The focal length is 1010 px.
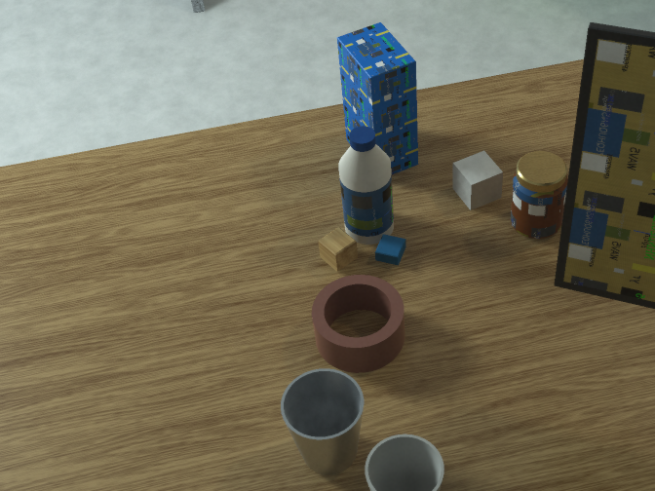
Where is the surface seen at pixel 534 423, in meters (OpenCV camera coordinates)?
(0.221, 0.190, 1.067)

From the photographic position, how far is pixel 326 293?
1148mm

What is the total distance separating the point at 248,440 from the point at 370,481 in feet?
0.609

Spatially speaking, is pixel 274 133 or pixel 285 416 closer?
pixel 285 416

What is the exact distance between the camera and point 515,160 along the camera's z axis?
4.380 feet

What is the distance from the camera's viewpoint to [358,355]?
1.104 meters

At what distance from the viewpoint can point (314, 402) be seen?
1052 millimetres

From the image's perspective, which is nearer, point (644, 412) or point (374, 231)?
point (644, 412)

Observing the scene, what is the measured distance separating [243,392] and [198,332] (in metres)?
0.104

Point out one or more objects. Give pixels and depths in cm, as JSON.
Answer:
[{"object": "jar", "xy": [539, 194], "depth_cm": 117.9}, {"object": "block", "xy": [390, 249], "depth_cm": 122.5}]

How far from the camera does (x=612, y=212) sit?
91.0 cm

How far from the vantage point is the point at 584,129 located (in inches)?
33.55

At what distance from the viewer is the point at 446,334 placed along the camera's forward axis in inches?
45.44

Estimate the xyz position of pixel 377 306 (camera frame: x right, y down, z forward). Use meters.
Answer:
(0.059, 0.071, 1.173)

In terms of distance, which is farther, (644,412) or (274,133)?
(274,133)

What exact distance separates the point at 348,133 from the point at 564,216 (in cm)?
49.0

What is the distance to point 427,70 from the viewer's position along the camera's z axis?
289.0 centimetres

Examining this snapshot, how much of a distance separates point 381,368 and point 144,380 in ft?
0.882
